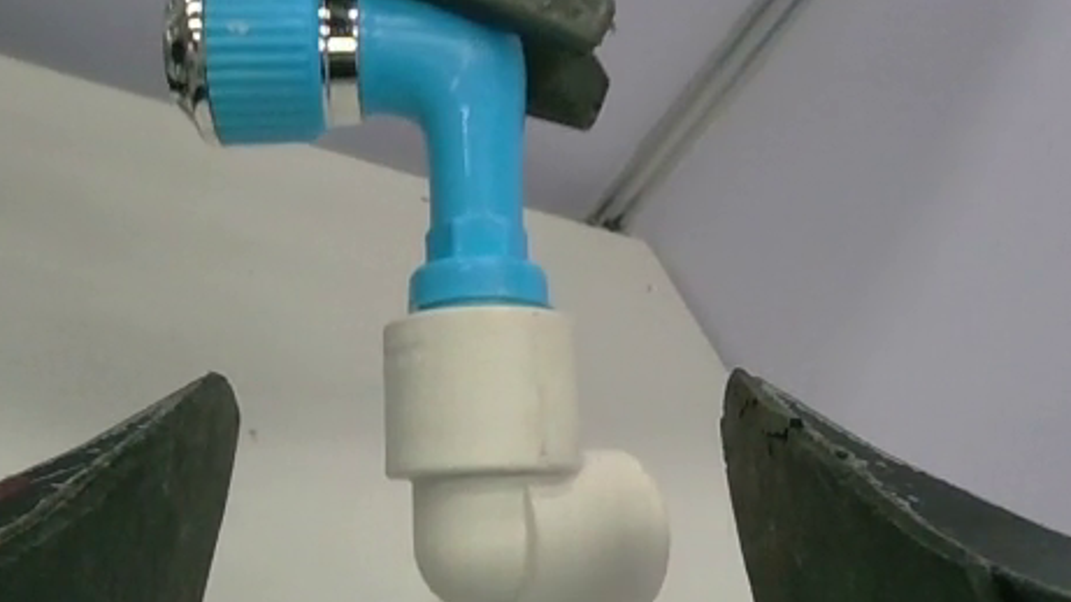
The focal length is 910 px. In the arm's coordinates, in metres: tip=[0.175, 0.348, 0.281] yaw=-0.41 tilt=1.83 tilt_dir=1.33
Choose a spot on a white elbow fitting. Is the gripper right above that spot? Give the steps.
White elbow fitting: at (537, 535)
Where the gripper would land: (443, 445)
Offset right in the image ≈ 0.020 m
Offset up in the image ≈ -0.010 m
Image right, in the arm's axes = (cos(yaw), sin(yaw)) = (cos(-0.41), sin(-0.41)) = (0.917, -0.399)
Image up, in the arm's axes = (-sin(yaw), cos(yaw)) = (0.399, 0.917)
Move = offset right × image right + offset up × image up = 0.020 × (0.917, -0.399) + (-0.010) × (0.399, 0.917) = (0.014, -0.017) m
New position = tip + move = (0.175, 0.348) + (0.014, -0.017) = (0.189, 0.331) m
Length of the move = √(0.014² + (-0.017)²) = 0.022 m
Lined up (within 0.02 m)? 0.022 ≥ 0.02, so no
